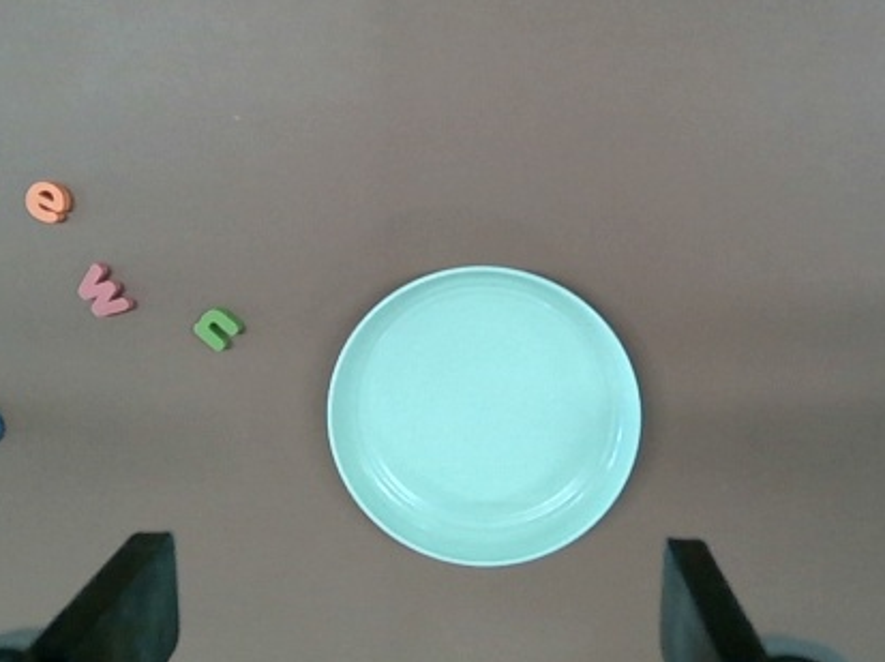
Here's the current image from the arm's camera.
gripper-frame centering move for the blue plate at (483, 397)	right by 16 millimetres, down by 76 millimetres
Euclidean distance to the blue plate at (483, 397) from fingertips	379 millimetres
